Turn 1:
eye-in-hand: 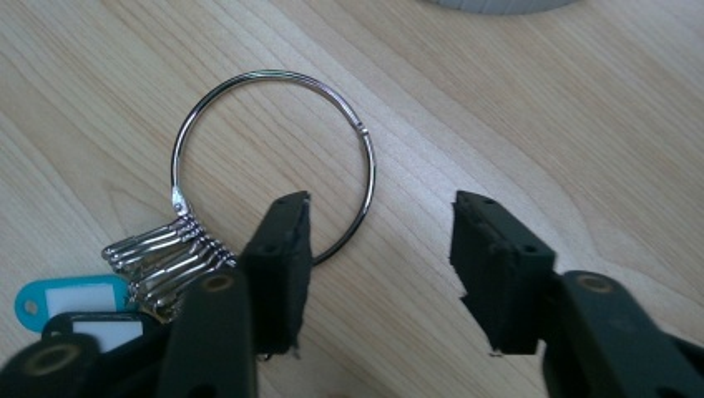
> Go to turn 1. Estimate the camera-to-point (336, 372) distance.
Roughly 147 mm.
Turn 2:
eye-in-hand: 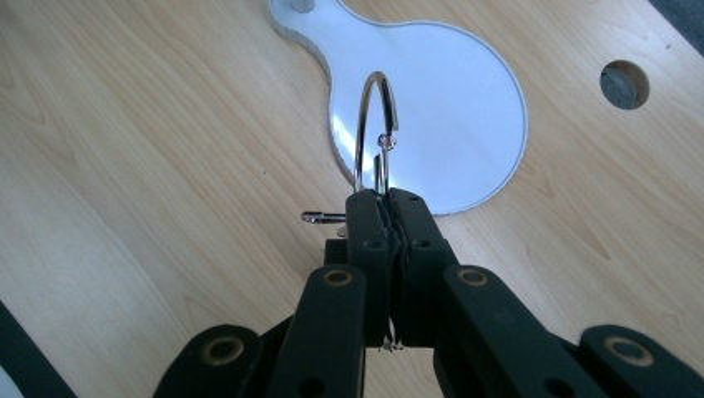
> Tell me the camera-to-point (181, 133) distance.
Roughly 292 mm.
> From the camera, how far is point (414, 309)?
Roughly 82 mm.
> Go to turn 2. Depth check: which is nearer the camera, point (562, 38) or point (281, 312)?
Point (281, 312).
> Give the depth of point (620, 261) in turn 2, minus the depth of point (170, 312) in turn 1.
166 mm.
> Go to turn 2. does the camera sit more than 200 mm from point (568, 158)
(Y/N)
Y.
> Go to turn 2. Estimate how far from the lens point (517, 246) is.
Roughly 303 mm.
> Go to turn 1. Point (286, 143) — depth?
Roughly 159 mm.
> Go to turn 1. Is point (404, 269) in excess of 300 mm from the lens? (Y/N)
N.
